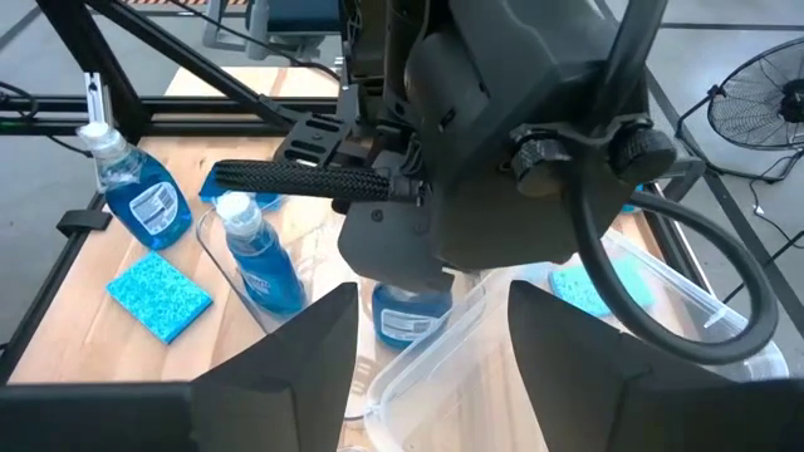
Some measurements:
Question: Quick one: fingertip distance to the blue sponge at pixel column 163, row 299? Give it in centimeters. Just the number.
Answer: 43.2

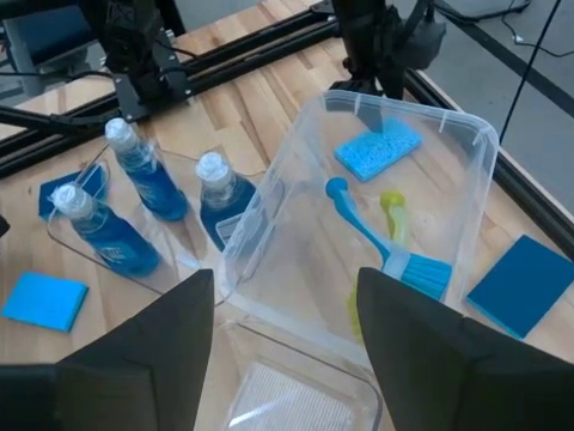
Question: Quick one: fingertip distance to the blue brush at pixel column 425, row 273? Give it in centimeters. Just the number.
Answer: 21.3

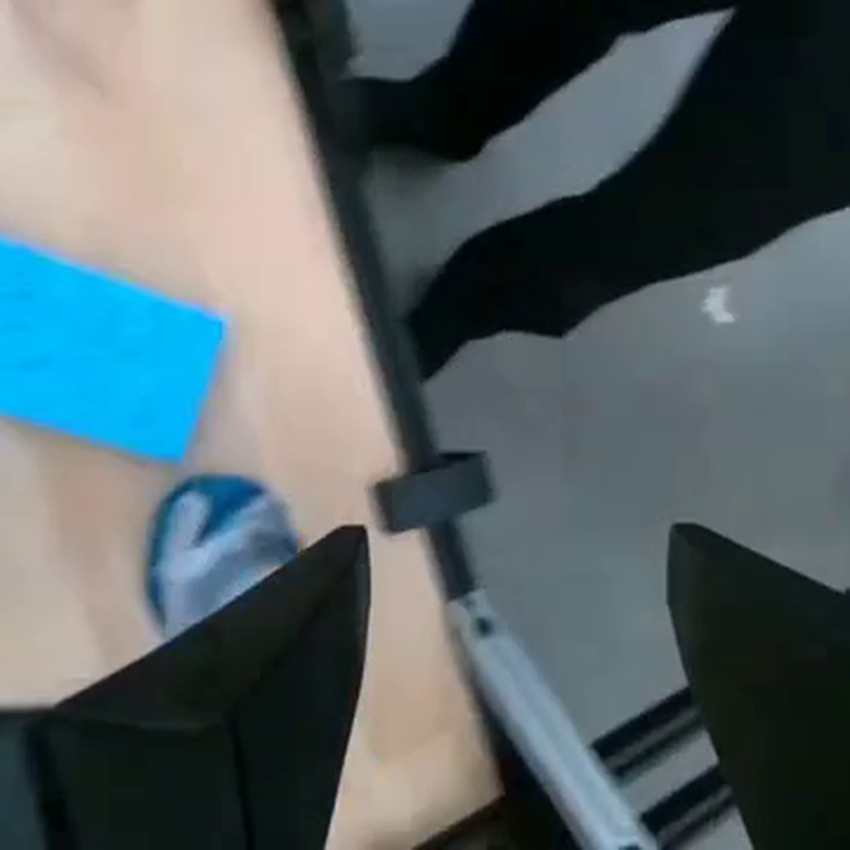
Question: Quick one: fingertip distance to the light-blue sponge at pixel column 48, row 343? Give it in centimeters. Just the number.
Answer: 25.2

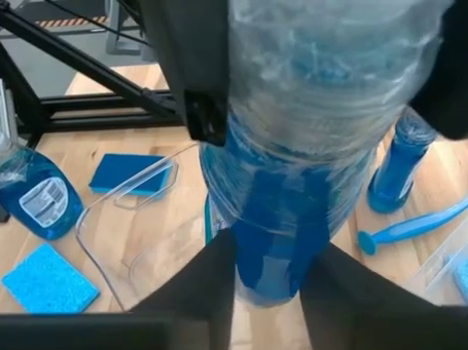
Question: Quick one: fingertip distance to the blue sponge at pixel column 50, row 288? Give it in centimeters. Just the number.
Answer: 35.7

